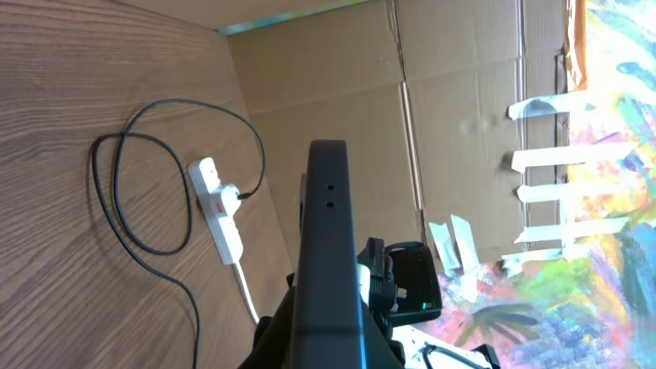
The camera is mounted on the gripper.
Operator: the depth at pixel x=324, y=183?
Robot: approximately 10.1 centimetres
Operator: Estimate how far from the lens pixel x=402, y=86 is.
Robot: approximately 89.1 centimetres
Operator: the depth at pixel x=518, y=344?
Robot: approximately 114.0 centimetres
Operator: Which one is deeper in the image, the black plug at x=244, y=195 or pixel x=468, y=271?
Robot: pixel x=468, y=271
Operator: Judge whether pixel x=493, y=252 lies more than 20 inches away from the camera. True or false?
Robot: true
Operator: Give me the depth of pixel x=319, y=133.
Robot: approximately 94.6 centimetres
